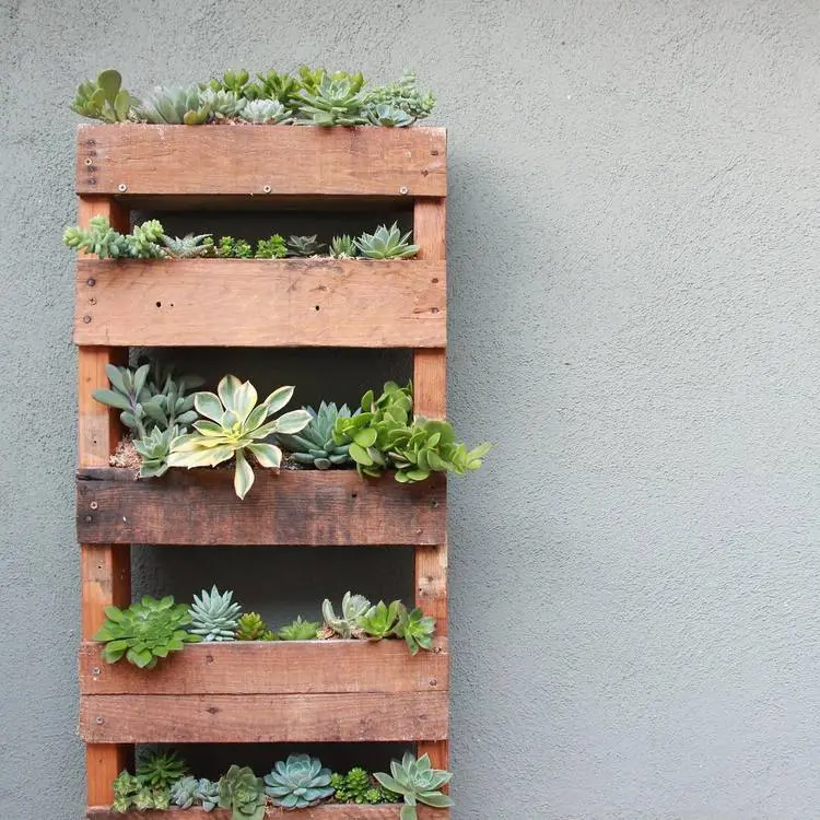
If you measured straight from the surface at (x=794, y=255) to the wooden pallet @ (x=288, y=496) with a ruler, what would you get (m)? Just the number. 0.77
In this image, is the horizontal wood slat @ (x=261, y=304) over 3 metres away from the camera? nope
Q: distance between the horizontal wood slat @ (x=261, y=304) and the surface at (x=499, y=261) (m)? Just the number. 0.35
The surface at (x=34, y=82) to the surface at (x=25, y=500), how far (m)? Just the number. 0.56
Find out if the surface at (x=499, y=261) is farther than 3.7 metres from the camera nope
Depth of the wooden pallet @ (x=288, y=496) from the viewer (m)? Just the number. 1.49
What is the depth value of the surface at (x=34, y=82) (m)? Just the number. 1.61
